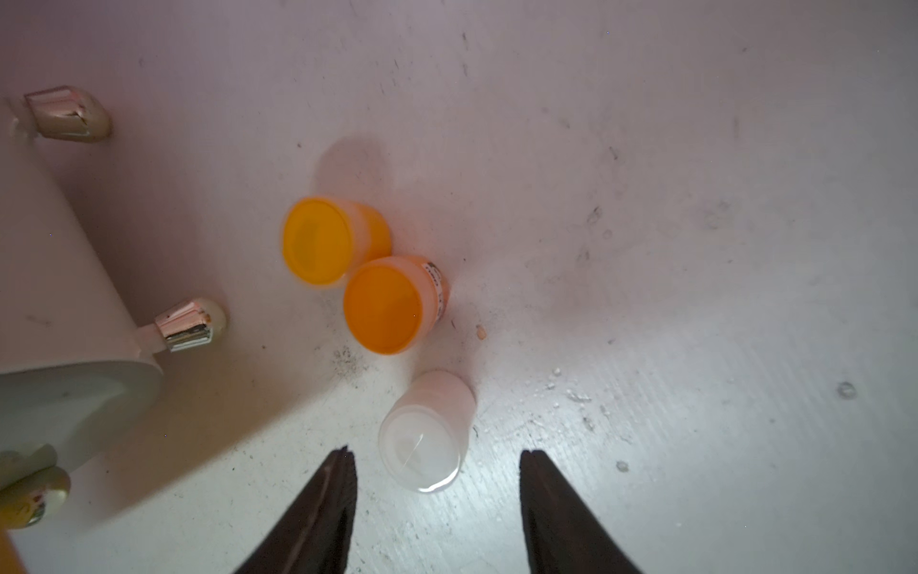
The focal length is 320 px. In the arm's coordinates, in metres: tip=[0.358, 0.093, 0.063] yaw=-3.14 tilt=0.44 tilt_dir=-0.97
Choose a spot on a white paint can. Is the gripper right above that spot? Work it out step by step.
White paint can: at (422, 436)
Going straight down, the gripper lands at: (464, 421)
Offset right in the picture ~ -0.014 m
Offset up in the picture ~ -0.004 m
Picture right, in the arm's axes = (cos(yaw), sin(yaw)) = (cos(-3.14), sin(-3.14)) = (-1.000, -0.002)
Picture up, in the arm's axes = (-sin(yaw), cos(yaw)) = (0.002, -1.000)
Move = offset right * picture right + offset up * picture up = -0.014 * (-1.000, -0.002) + (-0.004) * (0.002, -1.000) = (0.014, 0.004) m
New position = tip + move = (0.358, 0.093) + (0.014, 0.004) = (0.372, 0.097) m
Length of the move = sqrt(0.014**2 + 0.004**2) = 0.015 m
Lined up (within 0.02 m)? 0.015 < 0.02, so yes
